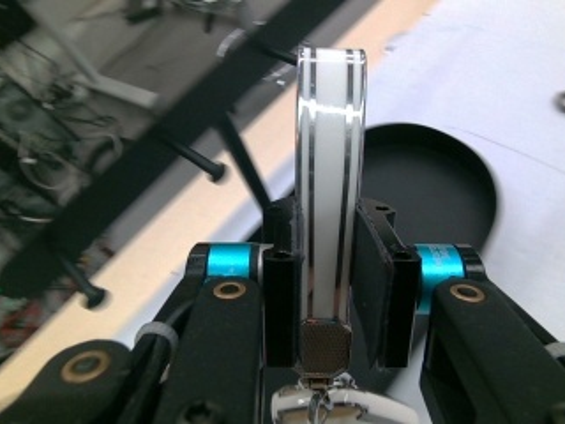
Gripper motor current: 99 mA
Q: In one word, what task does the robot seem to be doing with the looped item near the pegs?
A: Hanging
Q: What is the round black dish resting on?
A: It is resting on a white-covered surface.
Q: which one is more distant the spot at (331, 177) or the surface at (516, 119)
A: The surface at (516, 119)
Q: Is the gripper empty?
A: No, it's holding something.
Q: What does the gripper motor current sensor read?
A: The gripper motor current reads 99 mA.
